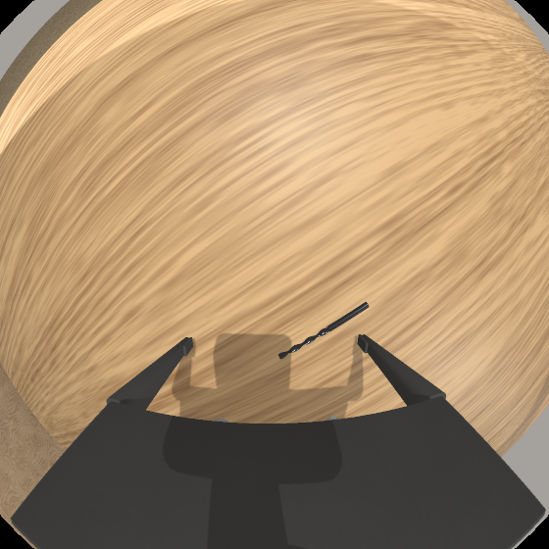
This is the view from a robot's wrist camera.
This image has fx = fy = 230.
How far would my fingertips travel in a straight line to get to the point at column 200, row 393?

3.1 inches

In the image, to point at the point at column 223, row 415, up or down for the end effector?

down

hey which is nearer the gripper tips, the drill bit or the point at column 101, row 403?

the drill bit

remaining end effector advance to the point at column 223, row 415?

0.3 inches

